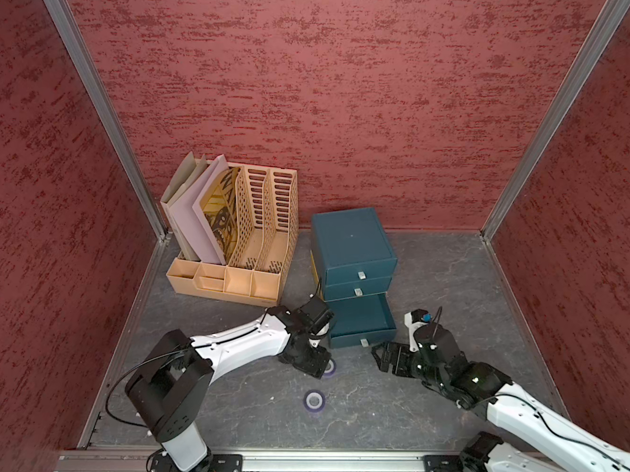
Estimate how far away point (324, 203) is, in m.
1.176
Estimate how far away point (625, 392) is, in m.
0.730
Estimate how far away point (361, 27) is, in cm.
77.0
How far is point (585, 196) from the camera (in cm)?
83.7
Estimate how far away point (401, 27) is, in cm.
77.0
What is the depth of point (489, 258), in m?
1.204
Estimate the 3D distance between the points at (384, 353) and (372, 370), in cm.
20.3
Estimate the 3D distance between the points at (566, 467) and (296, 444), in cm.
52.2
